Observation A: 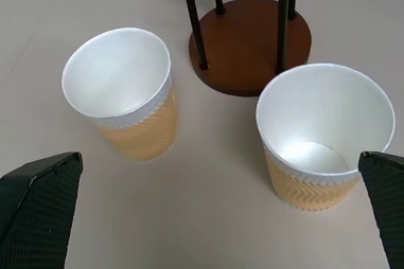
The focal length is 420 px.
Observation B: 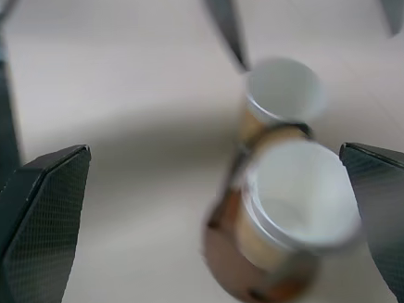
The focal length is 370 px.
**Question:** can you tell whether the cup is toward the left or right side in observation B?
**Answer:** Right.

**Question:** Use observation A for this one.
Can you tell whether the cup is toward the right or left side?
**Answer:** Left.

